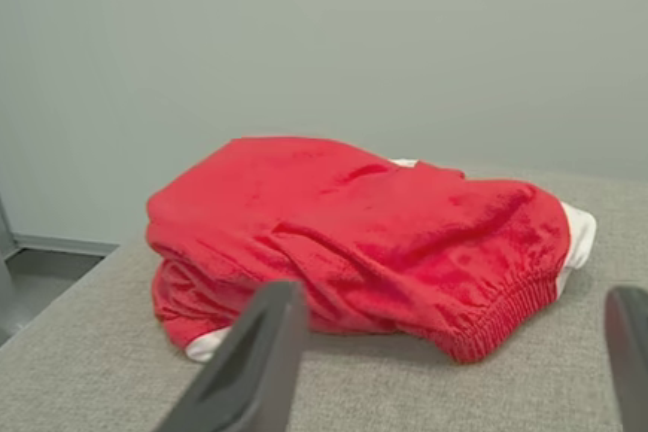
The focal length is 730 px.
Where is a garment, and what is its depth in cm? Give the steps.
Pixel: (428, 253)
Opposite edges: (152, 248), (589, 250)
Apparent size = √((589 - 152)² + (250 - 248)²) = 437 px
Actual size ≈ 19.1 cm
Depth = focal length · actual size / apparent size = 730 · 19.1 / 437 = 31.9 cm
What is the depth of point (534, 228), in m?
0.328
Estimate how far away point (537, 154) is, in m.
0.793
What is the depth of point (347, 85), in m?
0.795
